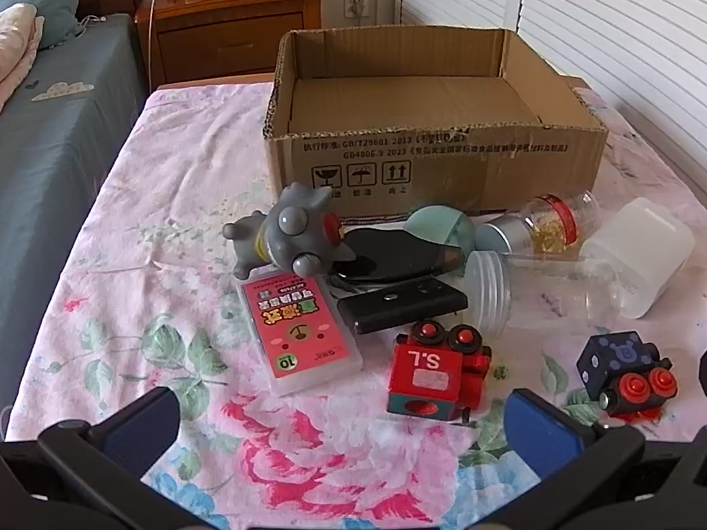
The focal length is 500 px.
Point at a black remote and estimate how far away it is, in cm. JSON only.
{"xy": [402, 304], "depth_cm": 28.2}
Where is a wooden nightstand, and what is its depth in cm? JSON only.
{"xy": [229, 20], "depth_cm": 112.7}
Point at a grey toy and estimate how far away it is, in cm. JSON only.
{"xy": [289, 230], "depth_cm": 29.1}
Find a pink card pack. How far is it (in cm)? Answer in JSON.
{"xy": [299, 334], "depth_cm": 29.4}
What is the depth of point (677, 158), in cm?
55.5
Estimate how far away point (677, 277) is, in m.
0.33
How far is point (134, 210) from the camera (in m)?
0.40
